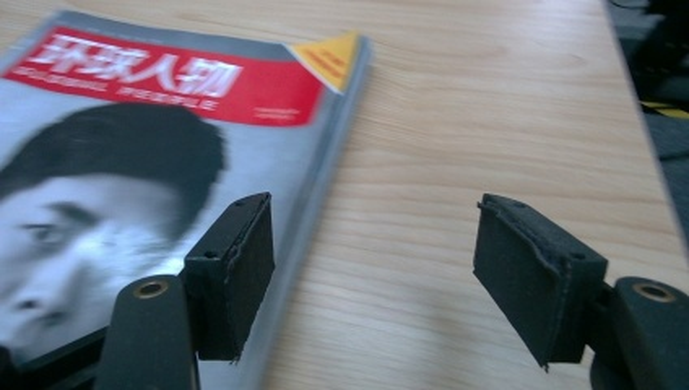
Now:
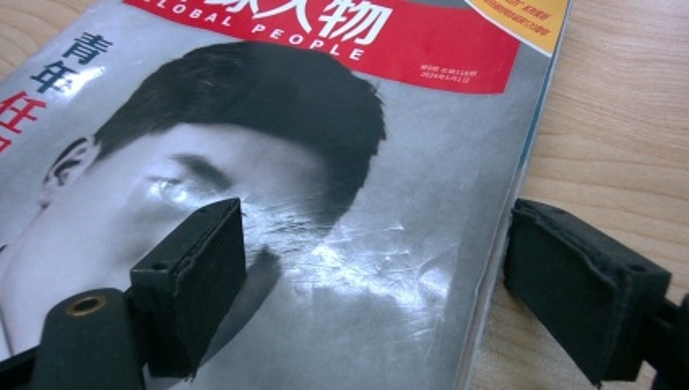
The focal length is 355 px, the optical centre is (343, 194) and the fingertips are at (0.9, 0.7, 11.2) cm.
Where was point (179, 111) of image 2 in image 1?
[53, 167]
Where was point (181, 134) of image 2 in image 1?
[54, 186]
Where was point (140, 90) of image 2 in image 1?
[19, 153]
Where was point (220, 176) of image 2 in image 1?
[87, 216]
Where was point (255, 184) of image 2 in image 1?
[118, 218]
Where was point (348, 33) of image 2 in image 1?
[203, 88]
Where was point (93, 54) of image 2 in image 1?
out of view
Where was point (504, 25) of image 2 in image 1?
[318, 71]
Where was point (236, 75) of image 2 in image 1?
[106, 132]
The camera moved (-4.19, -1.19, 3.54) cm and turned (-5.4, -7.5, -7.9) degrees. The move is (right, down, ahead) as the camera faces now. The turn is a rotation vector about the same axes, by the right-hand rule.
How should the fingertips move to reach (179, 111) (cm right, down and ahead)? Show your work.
Match in image 1: (53, 167)
Lens distortion: small
Without the rotation = (53, 167) rotated by (5.4, 7.5, 7.9) degrees = (127, 103)
Parallax in x = 127 - 179 = -52 px
Pixels from centre = 127 - 343 = -216 px
Depth = (focal length × move right - pixels from centre × move ahead) / parallax = (355 × (-4.19) - (-216) × 3.54) / (-52) = (-1487.45 - (-764.64)) / (-52) = -722.81 / (-52) = 13.9 cm
Right of the camera = (x - centre x) × depth / focal length = (179 - 343) × 13.9 / 355 = -6.4 cm
Down from the camera = (y - centre y) × depth / focal length = (111 - 194) × 13.9 / 355 = -3.2 cm
Offset = (right, down, depth) - fingertips = (-6.4, -3.2, 13.9) - (0.9, 0.7, 11.2) = (-7.3, -3.9, 2.7) cm
If I closed now, would that point be between the fingertips? no
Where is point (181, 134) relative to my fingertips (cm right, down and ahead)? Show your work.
Match in image 1: (54, 186)
Lens distortion: small
Without the rotation = (54, 186) rotated by (5.4, 7.5, 7.9) degrees = (127, 121)
Parallax in x = 127 - 181 = -54 px
Pixels from centre = 127 - 343 = -216 px
Depth = (focal length × move right - pixels from centre × move ahead) / parallax = (355 × (-4.19) - (-216) × 3.54) / (-54) = (-1487.45 - (-764.64)) / (-54) = -722.81 / (-54) = 13.4 cm
Right of the camera = (x - centre x) × depth / focal length = (181 - 343) × 13.4 / 355 = -6.1 cm
Down from the camera = (y - centre y) × depth / focal length = (134 - 194) × 13.4 / 355 = -2.3 cm
Offset = (right, down, depth) - fingertips = (-6.1, -2.3, 13.4) - (0.9, 0.7, 11.2) = (-7.0, -3.0, 2.2) cm
If I closed now, would that point be between the fingertips? no
